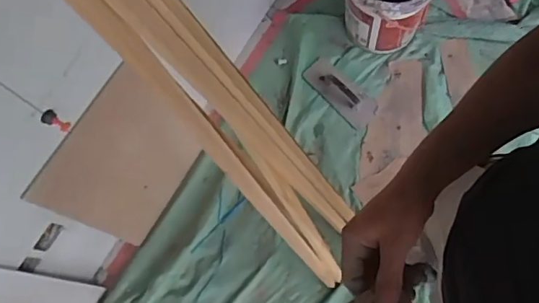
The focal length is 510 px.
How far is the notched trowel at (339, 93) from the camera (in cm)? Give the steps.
Edges: (310, 65), (370, 119)
True span ≈ 29.2 cm
Span in pixels = √((370 - 310)² + (119 - 65)²) = 81 px
Depth = focal length × true span / span in pixels = 510 × 29.2 / 81 = 183.9 cm
